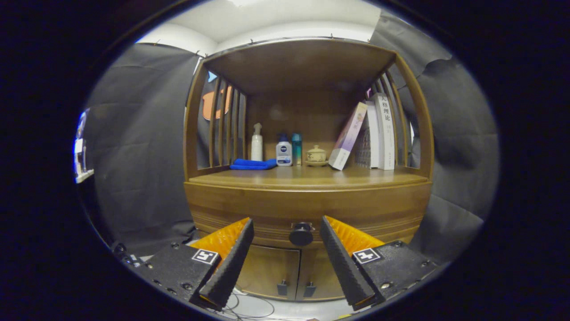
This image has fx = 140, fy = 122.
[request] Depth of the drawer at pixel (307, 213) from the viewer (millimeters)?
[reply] around 221 millimeters
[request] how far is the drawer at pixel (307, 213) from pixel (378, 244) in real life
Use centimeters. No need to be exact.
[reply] around 15 centimeters
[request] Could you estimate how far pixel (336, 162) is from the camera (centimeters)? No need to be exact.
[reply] around 39 centimeters
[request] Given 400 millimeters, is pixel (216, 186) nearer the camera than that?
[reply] yes
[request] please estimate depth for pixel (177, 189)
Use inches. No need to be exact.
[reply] around 33 inches
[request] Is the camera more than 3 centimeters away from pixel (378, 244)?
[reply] yes
